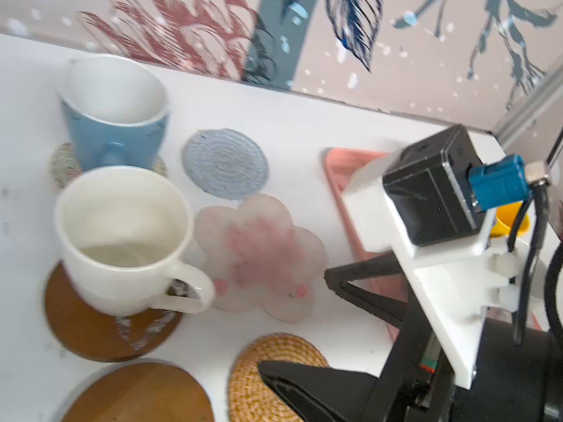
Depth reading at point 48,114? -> 43.4 centimeters
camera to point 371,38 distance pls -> 62.7 centimeters
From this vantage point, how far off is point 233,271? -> 39.6 centimeters
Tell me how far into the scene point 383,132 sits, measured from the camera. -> 66.2 centimeters
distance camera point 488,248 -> 13.0 centimeters
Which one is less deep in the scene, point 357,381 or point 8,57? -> Point 357,381
